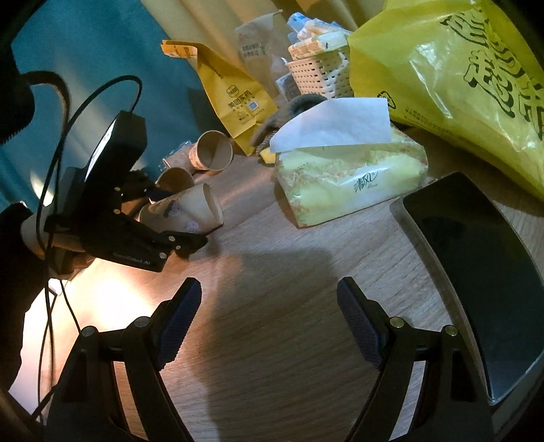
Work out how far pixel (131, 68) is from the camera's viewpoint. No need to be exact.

Roughly 0.32 m.

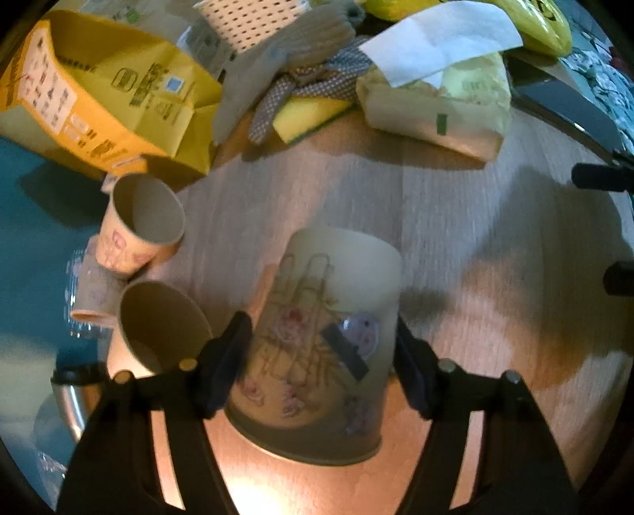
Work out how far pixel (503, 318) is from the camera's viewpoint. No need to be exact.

Roughly 0.11 m.

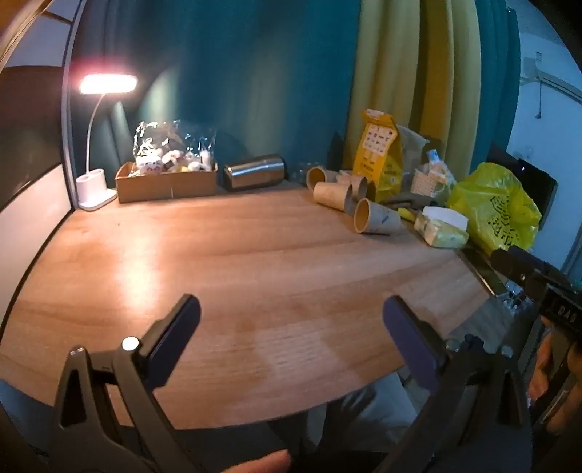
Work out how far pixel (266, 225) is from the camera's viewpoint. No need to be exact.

Roughly 0.44 m.

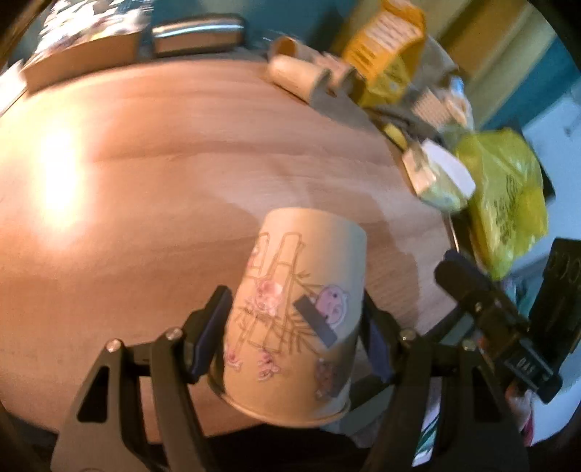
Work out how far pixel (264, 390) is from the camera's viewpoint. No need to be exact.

Roughly 0.06 m.

